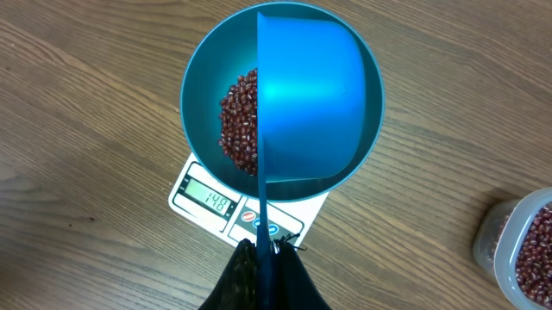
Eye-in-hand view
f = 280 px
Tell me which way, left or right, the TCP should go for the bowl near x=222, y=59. left
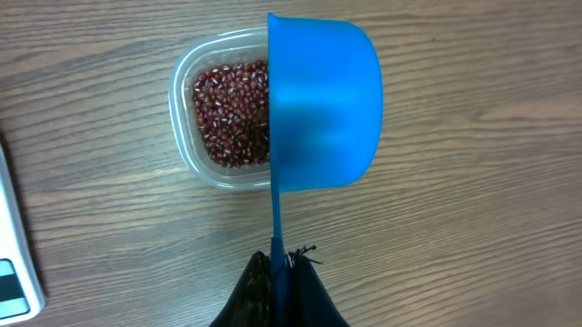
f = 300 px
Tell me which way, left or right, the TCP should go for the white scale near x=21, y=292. left
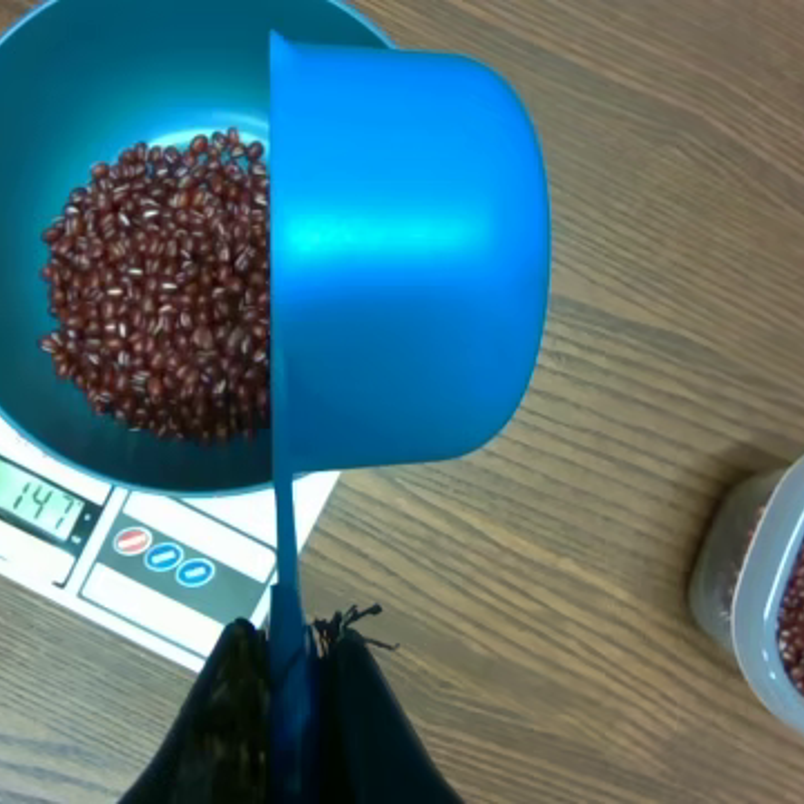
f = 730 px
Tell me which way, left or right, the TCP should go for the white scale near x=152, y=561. left
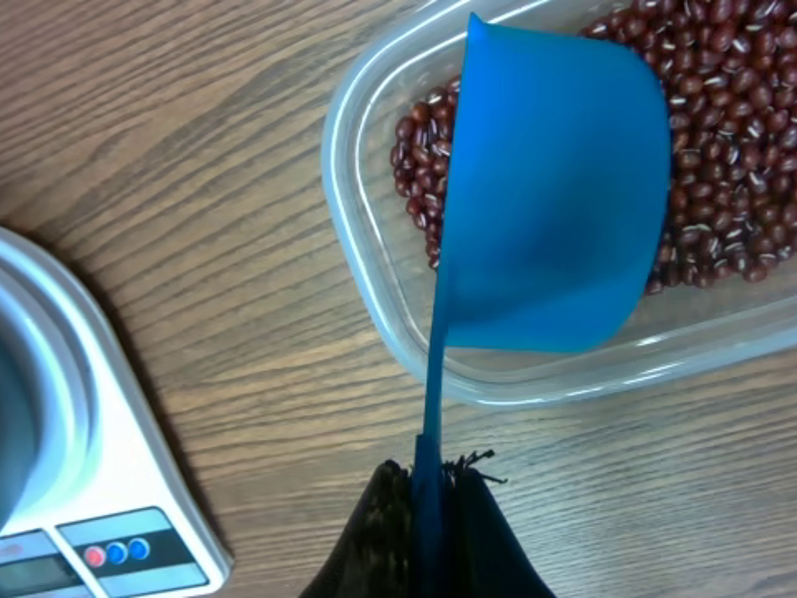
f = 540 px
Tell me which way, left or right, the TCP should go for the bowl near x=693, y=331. right
